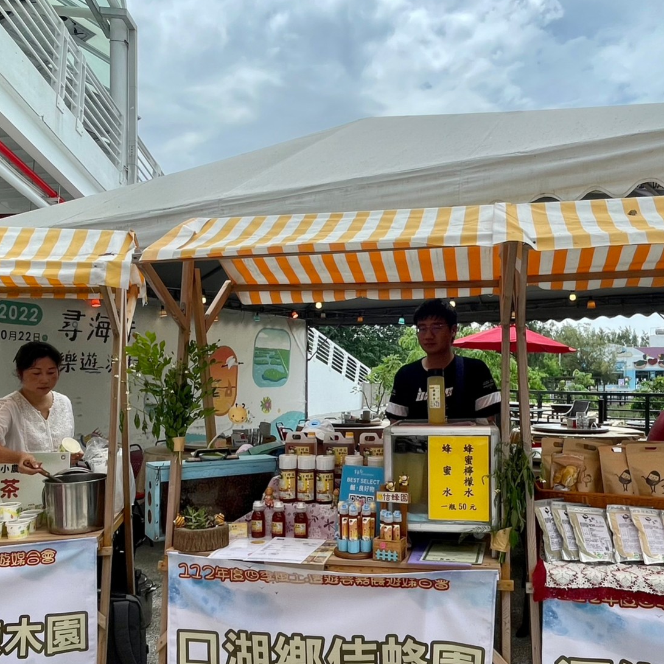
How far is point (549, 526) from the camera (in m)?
2.543
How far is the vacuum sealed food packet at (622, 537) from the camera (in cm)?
245.9
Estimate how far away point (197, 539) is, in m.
2.695
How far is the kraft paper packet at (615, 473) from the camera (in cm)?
281.2
